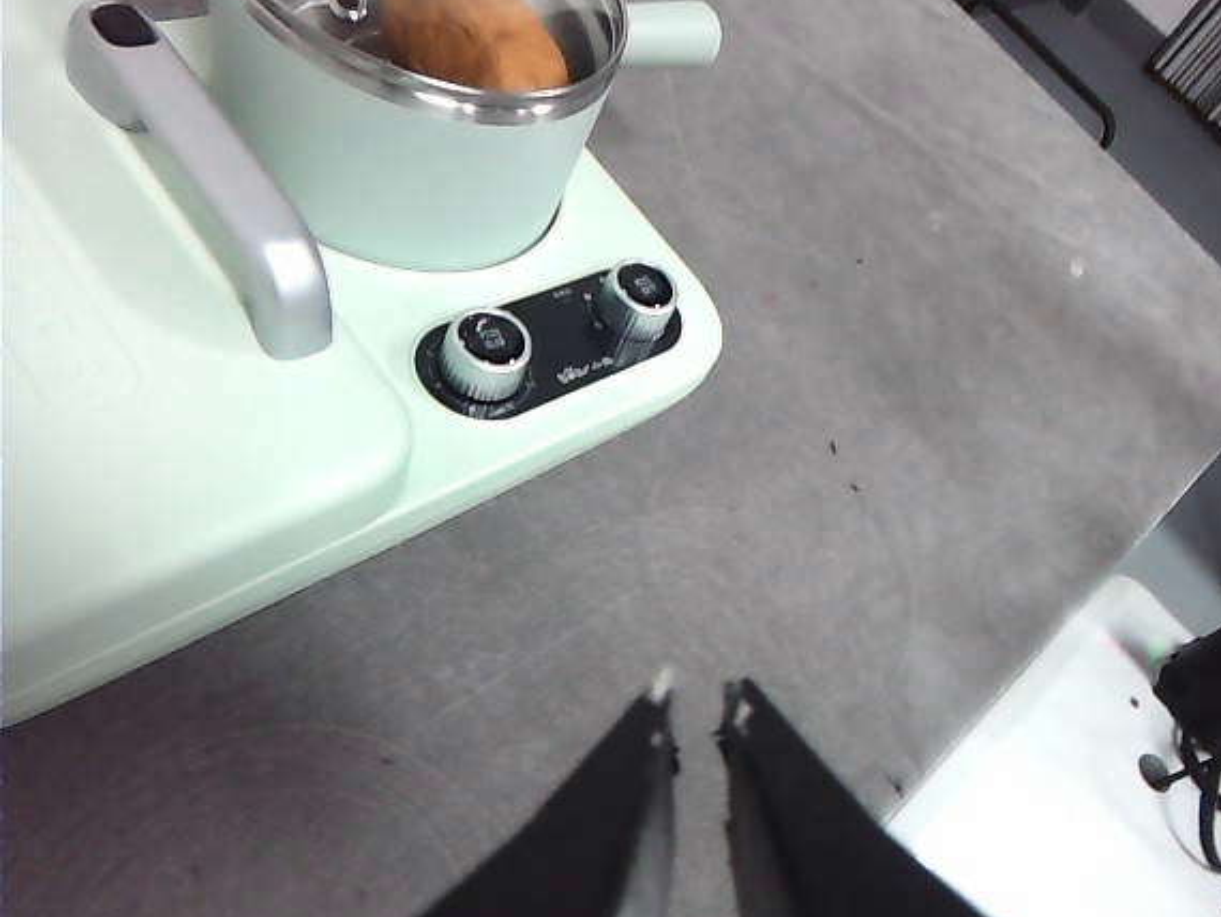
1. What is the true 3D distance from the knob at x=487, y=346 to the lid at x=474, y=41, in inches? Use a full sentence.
As the crow flies, the knob at x=487, y=346 to the lid at x=474, y=41 is 4.5 inches.
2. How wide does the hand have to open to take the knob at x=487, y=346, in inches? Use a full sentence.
A gripper closing on the knob at x=487, y=346 needs an opening of about 1.4 inches.
